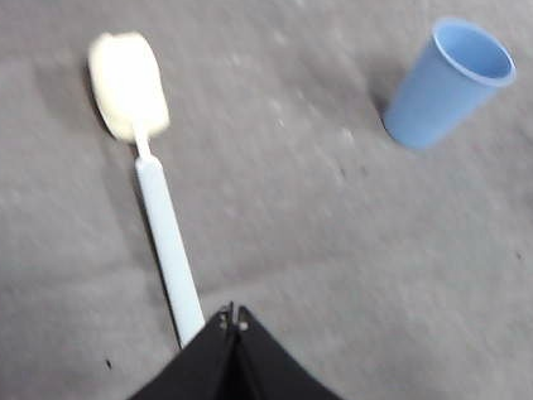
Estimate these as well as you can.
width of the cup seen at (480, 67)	2.7in
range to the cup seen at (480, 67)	21.0in
